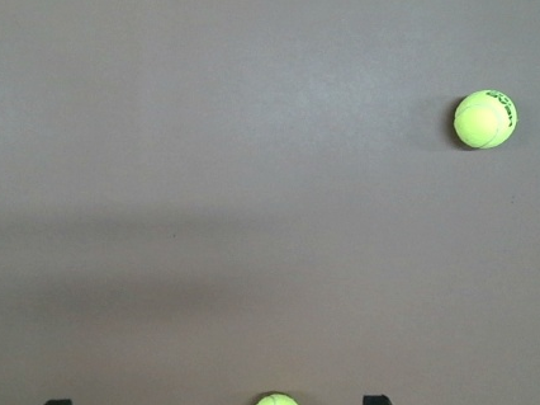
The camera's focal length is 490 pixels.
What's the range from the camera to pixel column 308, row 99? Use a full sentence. From the viewpoint of this photo, pixel column 308, row 99 is 60.6 centimeters away.
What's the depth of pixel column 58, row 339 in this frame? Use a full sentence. Pixel column 58, row 339 sits 63.8 centimeters from the camera.
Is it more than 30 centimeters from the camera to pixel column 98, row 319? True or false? True
